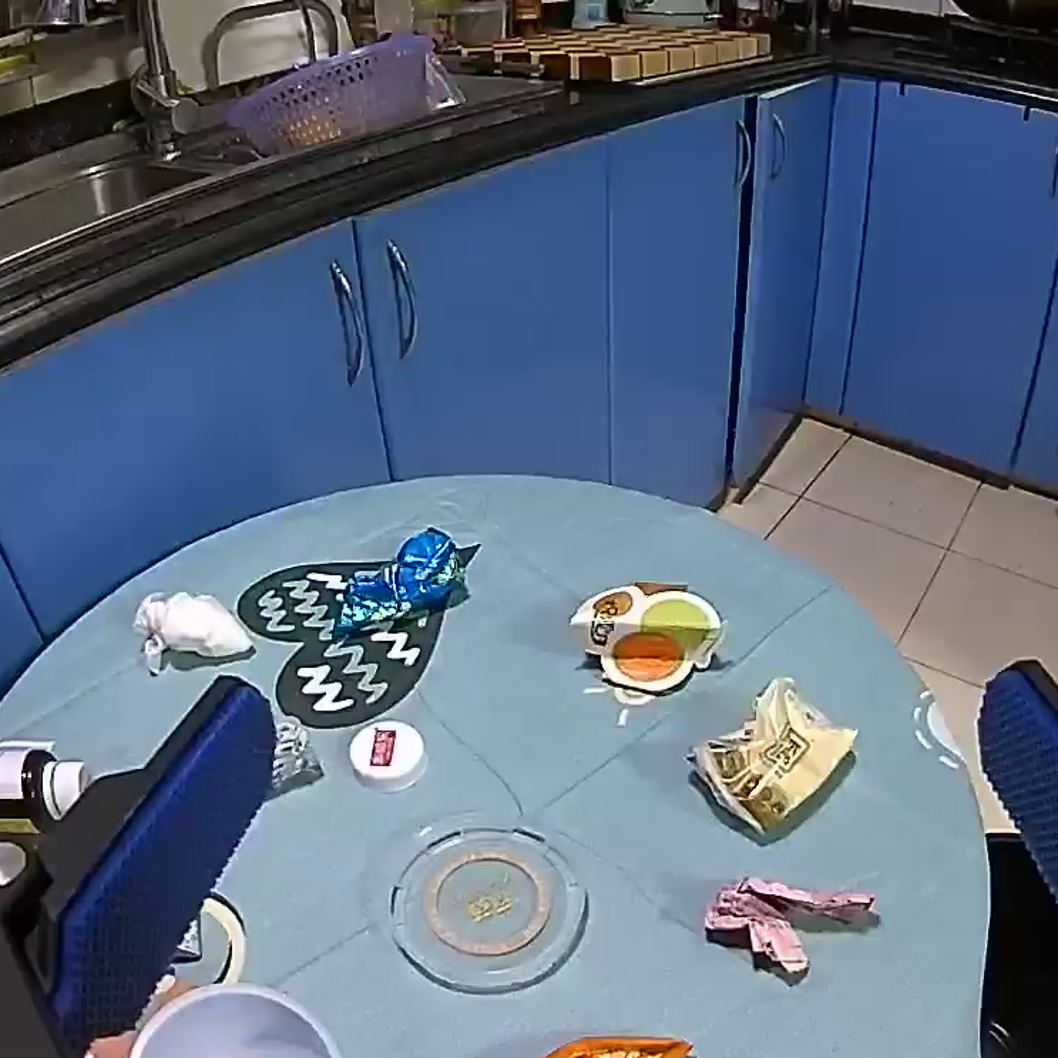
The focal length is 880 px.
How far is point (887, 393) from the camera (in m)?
1.695
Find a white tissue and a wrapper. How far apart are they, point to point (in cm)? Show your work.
White tissue: pixel (185, 618), depth: about 45.0 cm
Wrapper: pixel (652, 638), depth: about 45.6 cm
Gap in the image plane: about 26.7 cm
Depth gap = 45.6 - 45.0 = 0.6 cm
Total distance = sqrt(gap in the image plane^2 + depth gap^2) = sqrt(26.7^2 + 0.6^2) = 26.7 cm
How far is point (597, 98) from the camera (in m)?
0.947
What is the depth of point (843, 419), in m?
1.779
